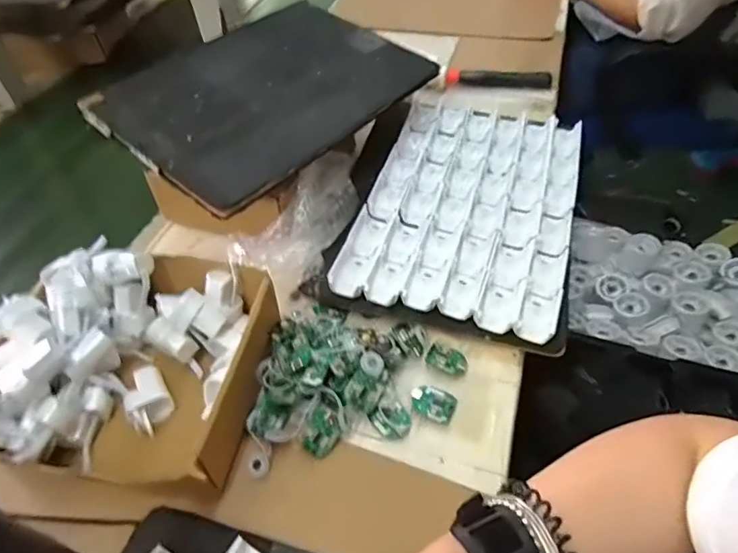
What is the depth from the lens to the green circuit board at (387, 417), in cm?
42.1
